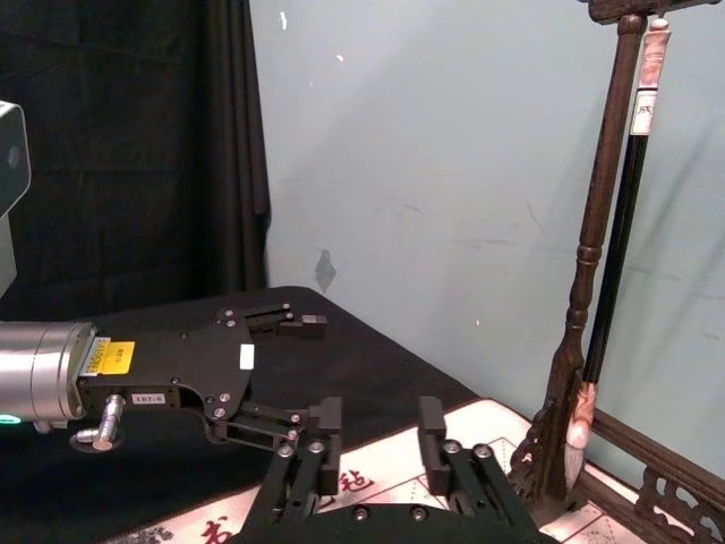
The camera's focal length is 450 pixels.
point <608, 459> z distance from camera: 363 mm
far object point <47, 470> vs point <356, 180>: Point <356, 180>
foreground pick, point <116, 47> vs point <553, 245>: Point <553, 245>
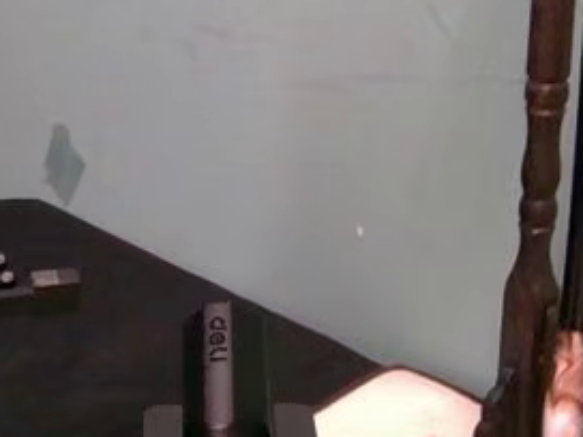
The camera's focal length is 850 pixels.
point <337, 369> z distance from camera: 504 mm
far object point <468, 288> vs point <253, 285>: Point <253, 285>
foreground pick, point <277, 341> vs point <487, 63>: Point <487, 63>
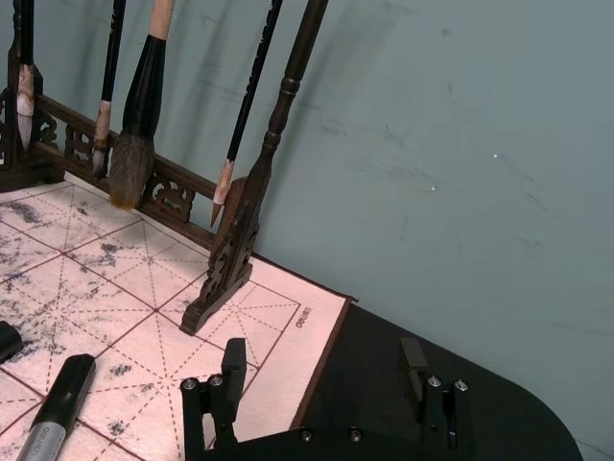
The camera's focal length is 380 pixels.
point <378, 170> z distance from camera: 386 mm
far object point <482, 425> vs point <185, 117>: Point <185, 117>
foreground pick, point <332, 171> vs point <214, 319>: Point <214, 319>
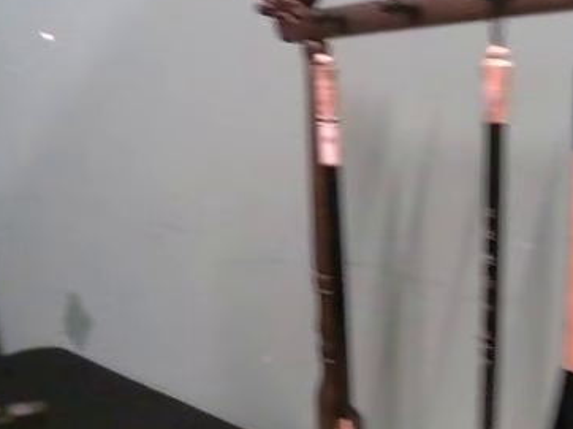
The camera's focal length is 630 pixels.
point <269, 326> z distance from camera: 548 mm
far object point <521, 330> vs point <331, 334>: Point <521, 330>
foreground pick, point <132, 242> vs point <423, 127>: Point <423, 127>
